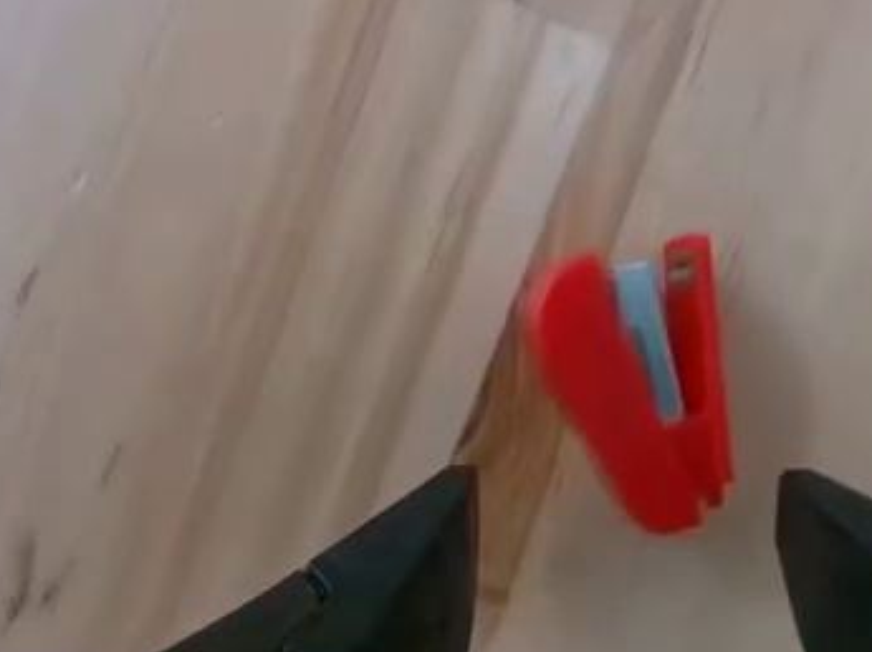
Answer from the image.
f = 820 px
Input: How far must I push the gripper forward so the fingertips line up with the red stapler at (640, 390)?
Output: 5 millimetres
